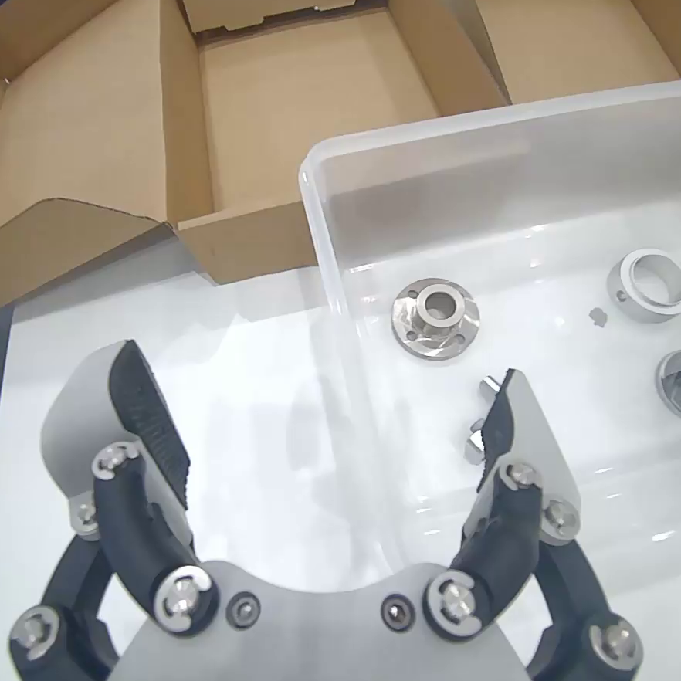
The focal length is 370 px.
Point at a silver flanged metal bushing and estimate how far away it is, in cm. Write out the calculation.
Location: (434, 317)
Edges: (391, 318), (479, 318)
Size in pixels = 479 - 391 = 88 px
Real size: about 5.5 cm
Depth = focal length * real size / size in pixels = 370 * 5.5 / 88 = 23.1 cm
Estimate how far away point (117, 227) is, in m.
0.209
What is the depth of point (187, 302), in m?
0.276
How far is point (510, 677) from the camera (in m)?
0.052
